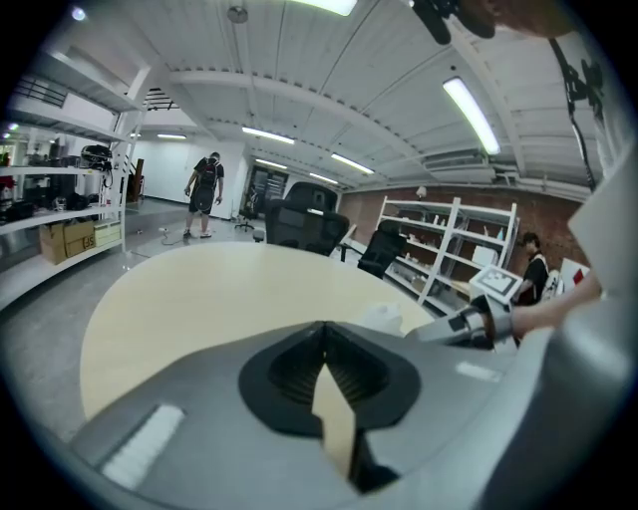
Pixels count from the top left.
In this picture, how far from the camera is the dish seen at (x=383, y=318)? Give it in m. The depth is 0.166 m.
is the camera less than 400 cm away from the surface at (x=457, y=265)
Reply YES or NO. YES
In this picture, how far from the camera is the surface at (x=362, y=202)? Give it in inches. It's about 183.3 in away.
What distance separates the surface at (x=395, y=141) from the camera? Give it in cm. About 203.5 cm.
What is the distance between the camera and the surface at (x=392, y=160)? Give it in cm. Depth: 289.9 cm.
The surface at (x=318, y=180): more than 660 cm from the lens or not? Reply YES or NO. NO
